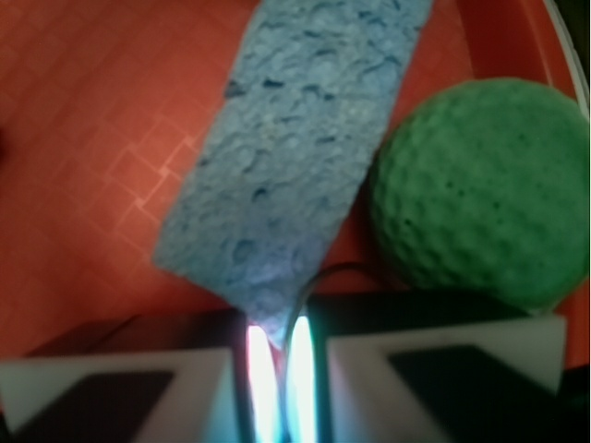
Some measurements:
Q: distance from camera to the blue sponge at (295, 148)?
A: Measured from the camera, the blue sponge at (295, 148) is 0.060 metres away.
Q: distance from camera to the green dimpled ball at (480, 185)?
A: The range from the camera to the green dimpled ball at (480, 185) is 0.041 metres.
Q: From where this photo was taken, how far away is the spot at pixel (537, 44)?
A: The z-distance from the camera to the spot at pixel (537, 44) is 0.058 metres.
